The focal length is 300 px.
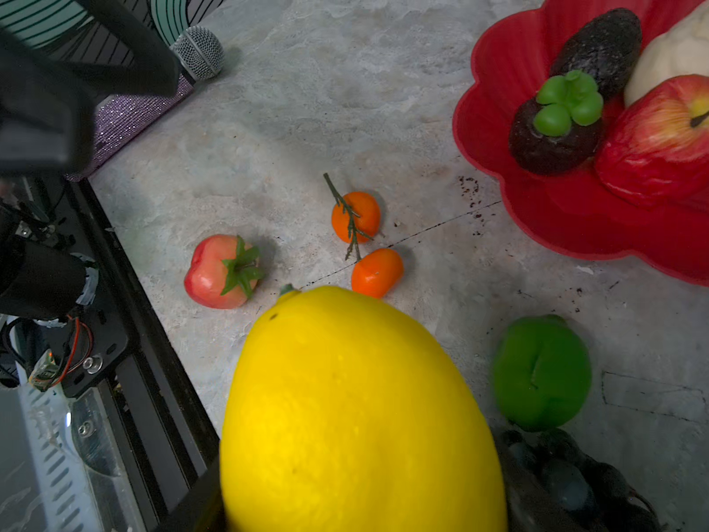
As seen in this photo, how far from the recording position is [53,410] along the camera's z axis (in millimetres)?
278

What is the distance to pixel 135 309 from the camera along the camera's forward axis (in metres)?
0.30

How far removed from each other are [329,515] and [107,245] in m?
0.39

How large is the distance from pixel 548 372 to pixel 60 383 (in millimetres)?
395

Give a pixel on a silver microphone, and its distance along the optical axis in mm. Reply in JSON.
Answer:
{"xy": [197, 53], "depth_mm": 356}

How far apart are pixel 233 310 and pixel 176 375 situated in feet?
0.23

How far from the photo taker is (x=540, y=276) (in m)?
0.22

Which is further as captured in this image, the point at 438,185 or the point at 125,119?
the point at 125,119

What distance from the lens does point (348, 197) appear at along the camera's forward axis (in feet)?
0.83

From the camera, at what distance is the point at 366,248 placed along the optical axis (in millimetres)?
264

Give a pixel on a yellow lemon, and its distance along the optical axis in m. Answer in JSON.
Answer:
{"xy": [359, 415], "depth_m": 0.056}

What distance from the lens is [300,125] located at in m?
0.33

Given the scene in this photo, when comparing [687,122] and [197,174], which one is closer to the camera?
[687,122]

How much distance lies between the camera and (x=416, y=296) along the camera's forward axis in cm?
23.9

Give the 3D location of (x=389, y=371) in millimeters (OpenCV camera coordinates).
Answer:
(7, 20, 61)

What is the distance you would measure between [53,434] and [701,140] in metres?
0.51

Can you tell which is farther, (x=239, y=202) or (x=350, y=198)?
(x=239, y=202)

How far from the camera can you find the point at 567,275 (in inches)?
8.53

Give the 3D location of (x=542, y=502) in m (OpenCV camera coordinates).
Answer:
(0.045, 0.053, 0.071)
